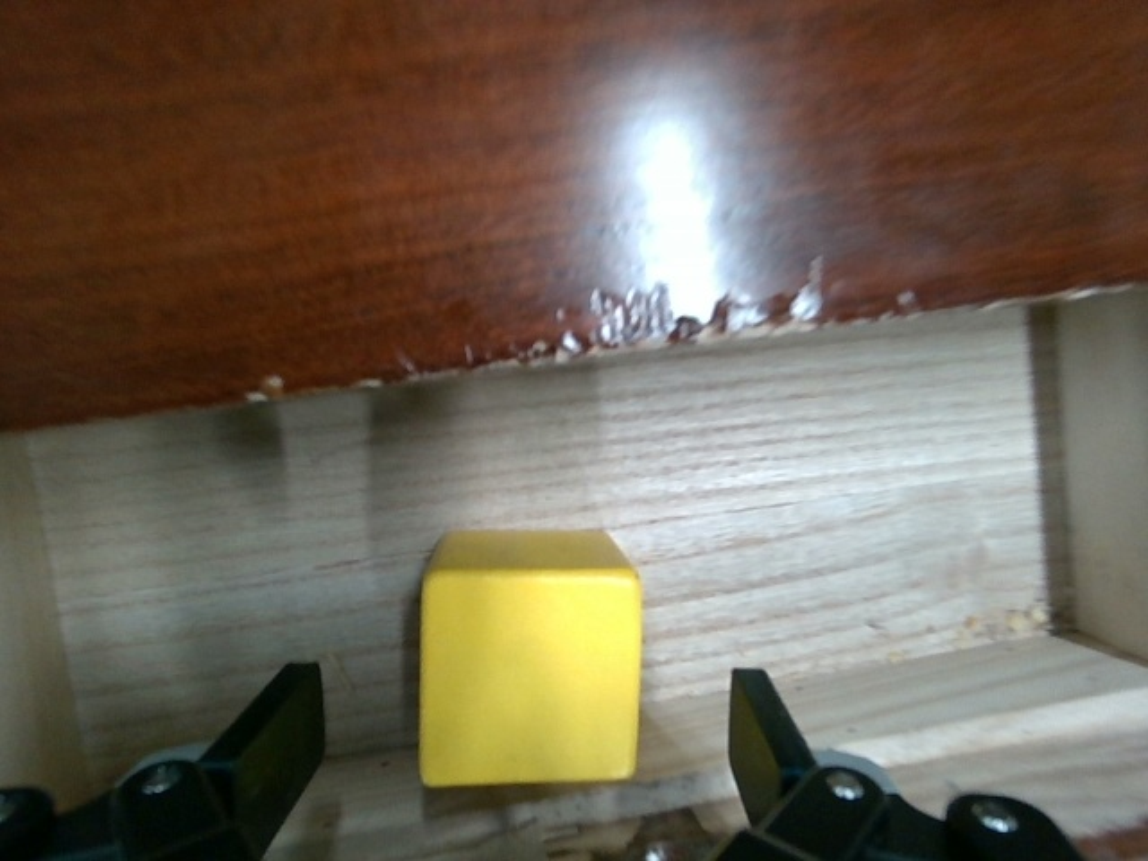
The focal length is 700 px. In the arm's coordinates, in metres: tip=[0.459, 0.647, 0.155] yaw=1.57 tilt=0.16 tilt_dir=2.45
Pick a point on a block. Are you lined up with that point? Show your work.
Block: at (531, 655)
Where the gripper would land: (532, 685)
Offset right in the image ~ 0.000 m
Offset up in the image ~ 0.009 m
Image right, in the arm's axes = (cos(yaw), sin(yaw)) = (cos(1.57), sin(1.57)) = (0.001, 1.000)
Image up, in the arm's axes = (-sin(yaw), cos(yaw)) = (-1.000, 0.001)
Move = offset right * image right + offset up * image up = 0.000 * (0.001, 1.000) + 0.009 * (-1.000, 0.001) = (-0.009, 0.000) m
Goal = tip + move = (0.459, 0.647) + (-0.009, 0.000) = (0.450, 0.647) m
Distance to move = sqrt((-0.009)**2 + 0.000**2) = 0.009 m
Lined up (within 0.02 m)? 0.009 < 0.02, so yes
